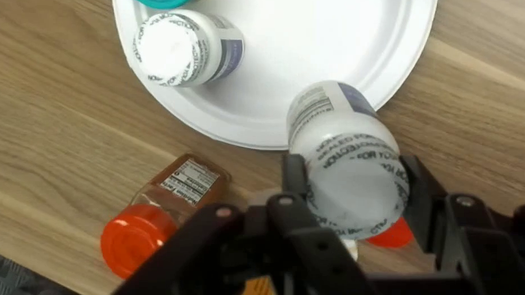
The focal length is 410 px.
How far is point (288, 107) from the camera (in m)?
0.298
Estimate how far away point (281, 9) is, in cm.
28.9
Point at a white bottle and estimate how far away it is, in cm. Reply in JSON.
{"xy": [345, 144], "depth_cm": 15.1}
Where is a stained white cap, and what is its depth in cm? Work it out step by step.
Position in the image: (170, 41)
Opposite edges: (136, 34), (205, 64)
Size in pixels = √((205 - 136)² + (64 - 34)²) = 75 px
Real size ≈ 4.1 cm
Distance from the camera = focal length × real size / size in pixels = 410 × 4.1 / 75 = 22.4 cm
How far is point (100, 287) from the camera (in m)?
0.380
